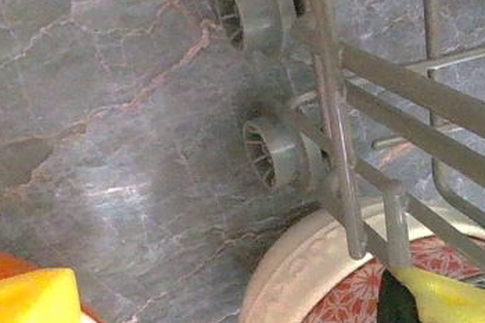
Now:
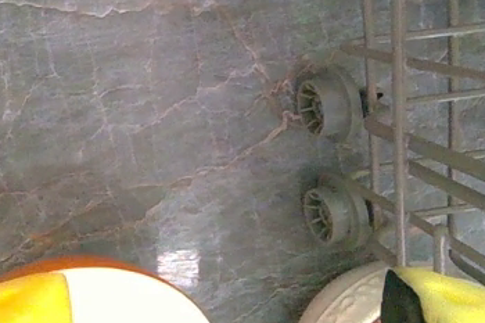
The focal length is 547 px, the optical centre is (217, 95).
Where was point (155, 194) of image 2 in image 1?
[40, 149]
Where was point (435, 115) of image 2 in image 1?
[415, 4]
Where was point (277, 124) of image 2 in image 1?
[195, 39]
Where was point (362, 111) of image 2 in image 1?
[295, 13]
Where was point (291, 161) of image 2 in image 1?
[222, 86]
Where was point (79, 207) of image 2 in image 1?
out of view
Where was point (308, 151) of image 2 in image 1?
[244, 70]
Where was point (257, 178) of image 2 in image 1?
[177, 112]
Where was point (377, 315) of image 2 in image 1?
[334, 281]
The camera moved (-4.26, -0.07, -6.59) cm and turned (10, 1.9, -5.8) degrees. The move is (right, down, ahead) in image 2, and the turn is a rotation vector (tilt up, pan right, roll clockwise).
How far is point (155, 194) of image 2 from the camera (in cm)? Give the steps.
Same point in image 1: (40, 149)
Lens distortion: small
Without the rotation = (40, 149) rotated by (-10, -1.9, 5.8) degrees = (4, 229)
Parallax in x = 4 - 155 = -151 px
Pixels from centre = 4 - 217 = -213 px
Depth = (focal length · move right - pixels from centre · move ahead) / parallax = (547 · (-4.26) - (-213) · (-6.59)) / (-151) = (-2330.22 - 1403.67) / (-151) = -3733.89 / (-151) = 24.7 cm
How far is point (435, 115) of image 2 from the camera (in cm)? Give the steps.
Same point in image 1: (415, 4)
Lens distortion: small
Without the rotation = (415, 4) rotated by (-10, -1.9, 5.8) degrees = (396, 120)
Parallax in x = 396 - 435 = -39 px
Pixels from centre = 396 - 217 = 179 px
Depth = (focal length · move right - pixels from centre · move ahead) / parallax = (547 · (-4.26) - 179 · (-6.59)) / (-39) = (-2330.22 - (-1179.61)) / (-39) = -1150.61 / (-39) = 29.5 cm
